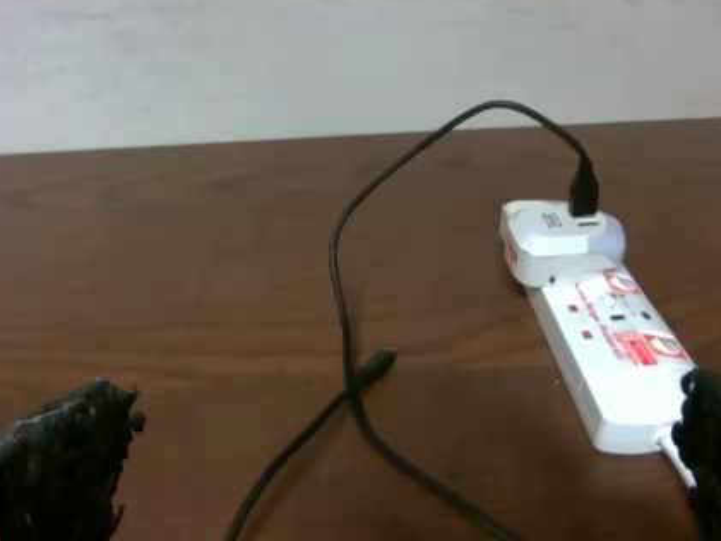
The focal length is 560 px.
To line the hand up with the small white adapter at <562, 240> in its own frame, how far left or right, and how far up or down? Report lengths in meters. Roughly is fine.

Move 0.10 m right and 0.07 m down.

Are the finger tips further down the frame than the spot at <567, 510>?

No.

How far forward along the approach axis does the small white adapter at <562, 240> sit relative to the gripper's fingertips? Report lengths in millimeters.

Around 229 mm to go.

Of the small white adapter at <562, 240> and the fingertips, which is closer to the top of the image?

The small white adapter at <562, 240> is nearer the top of the image than the fingertips.

